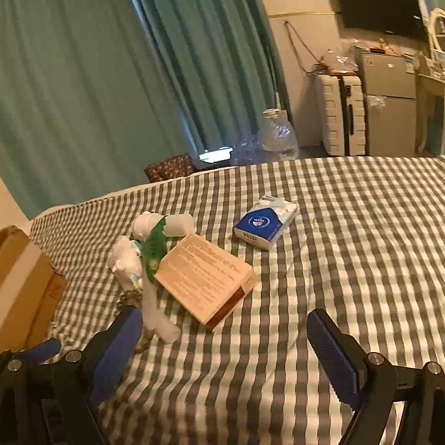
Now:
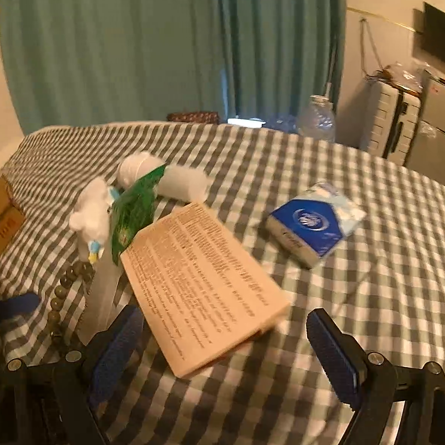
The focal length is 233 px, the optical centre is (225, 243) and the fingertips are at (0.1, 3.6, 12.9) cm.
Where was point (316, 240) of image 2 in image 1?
[264, 232]
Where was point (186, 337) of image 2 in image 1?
[203, 300]
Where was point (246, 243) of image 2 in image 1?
[226, 248]
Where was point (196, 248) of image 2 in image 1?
[196, 257]
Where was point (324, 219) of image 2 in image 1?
[267, 218]
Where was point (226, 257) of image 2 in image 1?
[213, 256]
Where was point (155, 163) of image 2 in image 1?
[157, 217]
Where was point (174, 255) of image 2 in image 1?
[185, 265]
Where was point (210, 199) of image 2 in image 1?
[198, 230]
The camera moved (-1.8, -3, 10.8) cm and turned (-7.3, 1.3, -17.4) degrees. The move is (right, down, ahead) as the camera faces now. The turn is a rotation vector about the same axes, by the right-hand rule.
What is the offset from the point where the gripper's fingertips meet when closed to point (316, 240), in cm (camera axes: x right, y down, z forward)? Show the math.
Match in image 1: (264, 232)
Lens distortion: too large to triangulate
Depth by eye ~ 15.3 cm
Right of the camera ~ 6.3 cm
Down from the camera ~ -0.2 cm
From the fingertips = (right, down, depth) - fingertips = (6.3, -0.2, 15.3) - (0.1, 3.6, 12.9) = (6.2, -3.8, 2.4) cm
Would the fingertips close on that exact spot? no
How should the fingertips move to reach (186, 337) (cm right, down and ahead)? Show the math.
Match in image 1: (203, 300)
Lens distortion: small
Without the rotation = (203, 300) rotated by (7.3, -1.3, 17.4) degrees = (187, 260)
Parallax in y = 260 - 337 = -77 px
Pixels from centre = 260 - 243 = 17 px
Depth = (focal length * move down - pixels from centre * move ahead) / parallax = (233 * (-3) - 17 * 10.8) / (-77) = (-699 - 183.6) / (-77) = -882.6 / (-77) = 11.5 cm
Right of the camera ~ -2.1 cm
Down from the camera ~ 5.0 cm
From the fingertips = (right, down, depth) - fingertips = (-2.1, 5.0, 11.5) - (0.1, 3.6, 12.9) = (-2.2, 1.4, -1.4) cm
Would the fingertips close on that exact spot? maybe
